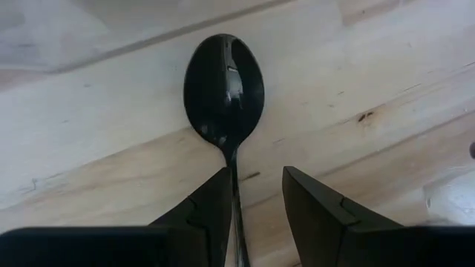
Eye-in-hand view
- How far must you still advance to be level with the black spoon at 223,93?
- ~0.4 in
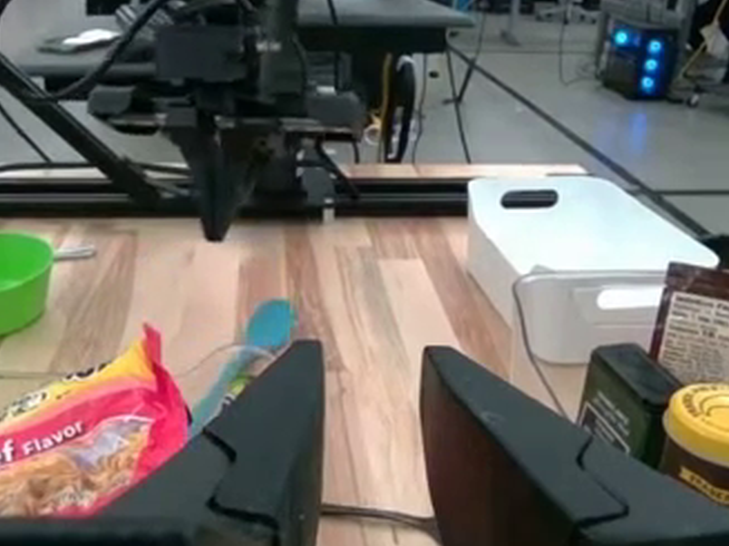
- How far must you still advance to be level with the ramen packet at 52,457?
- ~5.0 in
